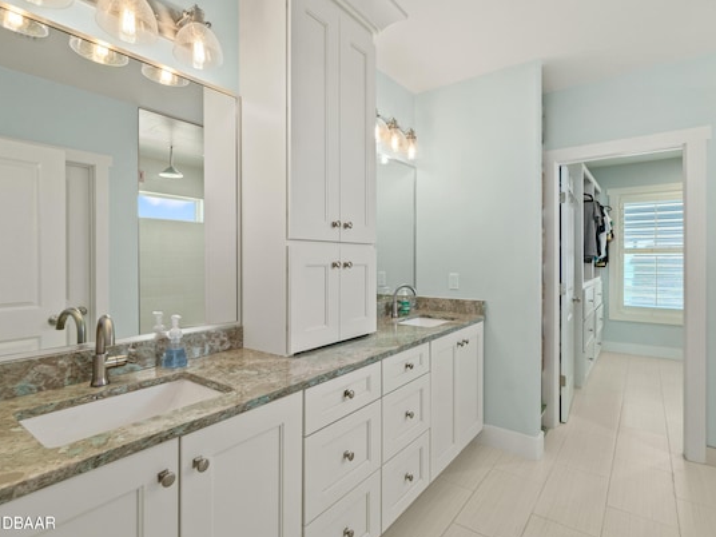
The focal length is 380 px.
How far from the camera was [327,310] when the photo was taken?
1734mm

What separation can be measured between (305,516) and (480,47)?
8.36ft

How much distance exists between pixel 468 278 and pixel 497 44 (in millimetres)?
1491

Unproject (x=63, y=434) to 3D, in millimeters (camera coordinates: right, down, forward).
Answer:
(-819, 463, 1110)

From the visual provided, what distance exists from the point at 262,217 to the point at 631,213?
5171 mm

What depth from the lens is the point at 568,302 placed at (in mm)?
2978

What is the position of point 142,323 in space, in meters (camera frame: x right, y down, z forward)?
(-0.80, 0.20, 1.46)

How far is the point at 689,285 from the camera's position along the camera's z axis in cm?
230

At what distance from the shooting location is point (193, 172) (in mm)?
1624

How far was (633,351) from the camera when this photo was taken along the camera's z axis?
4.84 meters

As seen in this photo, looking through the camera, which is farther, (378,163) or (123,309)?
(378,163)

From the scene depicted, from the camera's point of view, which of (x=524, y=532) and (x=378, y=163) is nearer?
(x=524, y=532)

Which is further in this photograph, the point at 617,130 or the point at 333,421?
the point at 617,130

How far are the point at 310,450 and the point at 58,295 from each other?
3.14ft

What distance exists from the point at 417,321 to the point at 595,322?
2.94 metres

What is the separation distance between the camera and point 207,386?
1.30 metres

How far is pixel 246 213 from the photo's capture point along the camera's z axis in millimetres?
1709

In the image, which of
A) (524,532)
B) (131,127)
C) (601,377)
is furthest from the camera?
(601,377)

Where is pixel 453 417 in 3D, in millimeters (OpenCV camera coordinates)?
(558, 863, 2198)

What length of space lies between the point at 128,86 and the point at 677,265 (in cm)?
581

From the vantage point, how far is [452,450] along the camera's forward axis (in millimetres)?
2177

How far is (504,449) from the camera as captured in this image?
255cm

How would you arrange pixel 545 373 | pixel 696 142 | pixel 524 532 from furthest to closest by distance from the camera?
pixel 545 373, pixel 696 142, pixel 524 532
